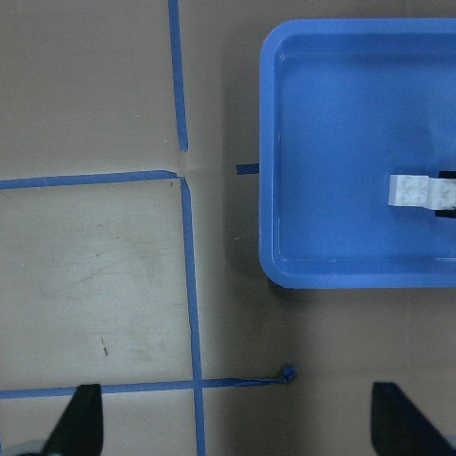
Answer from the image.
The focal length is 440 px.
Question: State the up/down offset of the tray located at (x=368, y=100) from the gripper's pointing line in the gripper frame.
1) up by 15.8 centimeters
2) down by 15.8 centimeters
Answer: 1

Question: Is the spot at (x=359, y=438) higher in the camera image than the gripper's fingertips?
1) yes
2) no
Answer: 2

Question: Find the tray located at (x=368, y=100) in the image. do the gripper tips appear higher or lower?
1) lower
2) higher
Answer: 1

